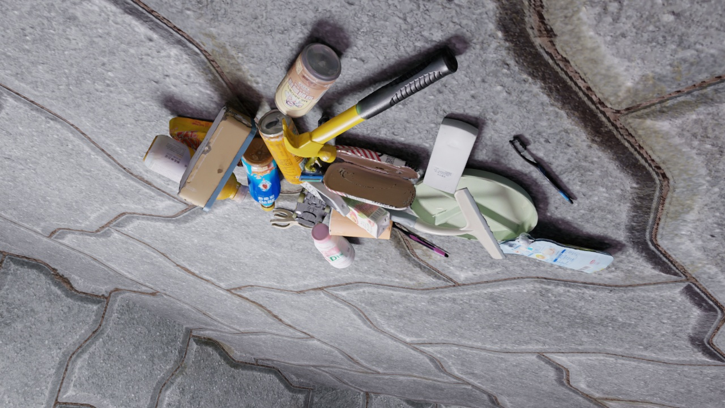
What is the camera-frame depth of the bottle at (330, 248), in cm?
116.2
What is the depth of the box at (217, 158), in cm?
87.6
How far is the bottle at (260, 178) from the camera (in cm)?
101.8
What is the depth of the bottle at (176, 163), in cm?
95.7
